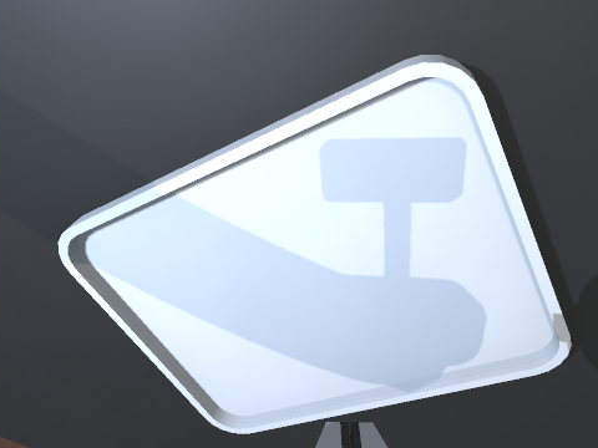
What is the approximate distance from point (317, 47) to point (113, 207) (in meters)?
0.162

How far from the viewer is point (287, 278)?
328 millimetres

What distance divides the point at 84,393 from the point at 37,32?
1.075ft

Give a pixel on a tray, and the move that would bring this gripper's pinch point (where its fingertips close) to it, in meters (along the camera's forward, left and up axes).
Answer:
[332,259], offset (0.162, -0.006, 0.042)

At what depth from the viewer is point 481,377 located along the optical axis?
1.081ft

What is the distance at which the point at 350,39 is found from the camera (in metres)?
0.239

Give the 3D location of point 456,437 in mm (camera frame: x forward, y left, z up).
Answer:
(391, -132, -179)

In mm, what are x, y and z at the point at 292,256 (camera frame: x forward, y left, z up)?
(317, 4, -22)

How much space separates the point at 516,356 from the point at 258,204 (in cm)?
21.0

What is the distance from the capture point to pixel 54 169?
319mm

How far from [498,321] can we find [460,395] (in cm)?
8.4

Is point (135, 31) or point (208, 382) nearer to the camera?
point (135, 31)

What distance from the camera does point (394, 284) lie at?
314 mm

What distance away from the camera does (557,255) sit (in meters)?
0.283

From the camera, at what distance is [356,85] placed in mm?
246

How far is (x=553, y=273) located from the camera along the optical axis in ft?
0.951

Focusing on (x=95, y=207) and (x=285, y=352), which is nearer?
(x=95, y=207)

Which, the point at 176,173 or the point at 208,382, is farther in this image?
the point at 208,382
